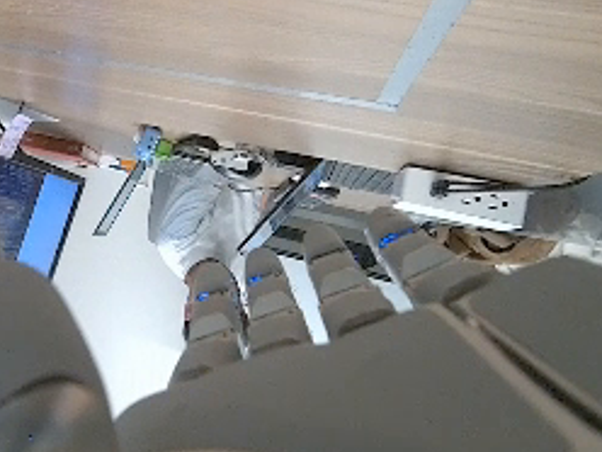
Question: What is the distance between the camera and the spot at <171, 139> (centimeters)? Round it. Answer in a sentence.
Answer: In camera coordinates, the spot at <171, 139> has a depth of 111 cm.

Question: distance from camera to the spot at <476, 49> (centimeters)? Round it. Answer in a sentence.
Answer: From the viewpoint of this photo, the spot at <476, 49> is 39 cm away.

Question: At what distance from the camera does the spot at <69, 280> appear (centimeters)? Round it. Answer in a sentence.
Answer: The camera is separated from the spot at <69, 280> by 255 cm.

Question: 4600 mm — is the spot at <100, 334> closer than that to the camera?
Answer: Yes

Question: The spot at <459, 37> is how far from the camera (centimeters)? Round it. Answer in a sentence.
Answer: From the viewpoint of this photo, the spot at <459, 37> is 38 cm away.

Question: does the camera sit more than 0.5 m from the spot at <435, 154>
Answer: Yes

